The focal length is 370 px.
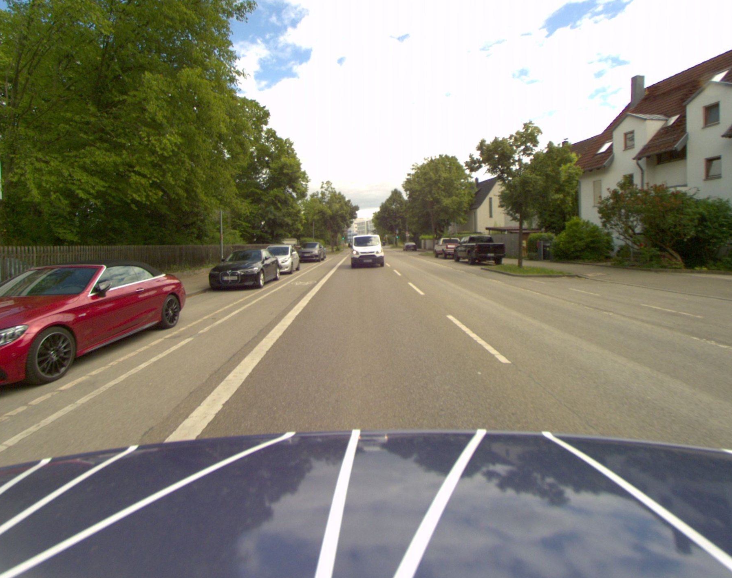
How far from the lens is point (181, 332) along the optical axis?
25.0ft

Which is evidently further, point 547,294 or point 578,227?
point 578,227

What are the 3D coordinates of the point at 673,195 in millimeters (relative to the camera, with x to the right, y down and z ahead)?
(12276, -3808, 14873)

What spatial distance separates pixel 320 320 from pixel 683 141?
20275mm

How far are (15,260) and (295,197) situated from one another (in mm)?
32103

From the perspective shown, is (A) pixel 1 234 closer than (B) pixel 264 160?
Yes

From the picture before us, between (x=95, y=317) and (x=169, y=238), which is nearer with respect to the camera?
(x=95, y=317)

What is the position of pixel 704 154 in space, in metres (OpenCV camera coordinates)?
(15.69, -6.30, 17.03)

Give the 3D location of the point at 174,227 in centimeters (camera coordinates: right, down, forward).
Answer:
(-1043, -335, 1952)

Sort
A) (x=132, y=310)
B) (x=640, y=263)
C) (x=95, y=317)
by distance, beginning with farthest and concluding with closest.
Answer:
(x=640, y=263)
(x=132, y=310)
(x=95, y=317)

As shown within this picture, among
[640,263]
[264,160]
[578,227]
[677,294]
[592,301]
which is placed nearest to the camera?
[592,301]

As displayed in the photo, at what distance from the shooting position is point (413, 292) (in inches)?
468

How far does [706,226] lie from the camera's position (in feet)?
49.8

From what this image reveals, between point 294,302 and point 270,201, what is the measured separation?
27786 mm

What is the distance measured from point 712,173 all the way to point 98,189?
25116 mm

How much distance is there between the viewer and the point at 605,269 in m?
17.6

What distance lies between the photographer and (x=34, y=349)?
4.28 m

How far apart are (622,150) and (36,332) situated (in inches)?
1052

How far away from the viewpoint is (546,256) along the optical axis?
24.1 meters

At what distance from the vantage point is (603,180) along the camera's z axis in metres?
23.0

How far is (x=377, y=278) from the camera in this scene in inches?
654

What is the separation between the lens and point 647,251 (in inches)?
615

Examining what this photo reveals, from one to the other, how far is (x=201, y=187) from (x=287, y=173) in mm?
22578
